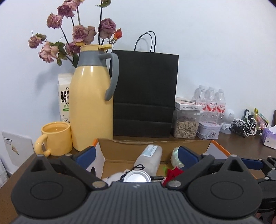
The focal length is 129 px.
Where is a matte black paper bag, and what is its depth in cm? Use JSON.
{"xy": [145, 93], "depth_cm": 46.7}
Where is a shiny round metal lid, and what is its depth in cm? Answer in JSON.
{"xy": [137, 176], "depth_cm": 18.1}
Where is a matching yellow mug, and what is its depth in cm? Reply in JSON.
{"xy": [57, 138], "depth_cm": 30.2}
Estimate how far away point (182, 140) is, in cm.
49.0
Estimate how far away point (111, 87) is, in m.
0.312
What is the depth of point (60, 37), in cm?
48.3
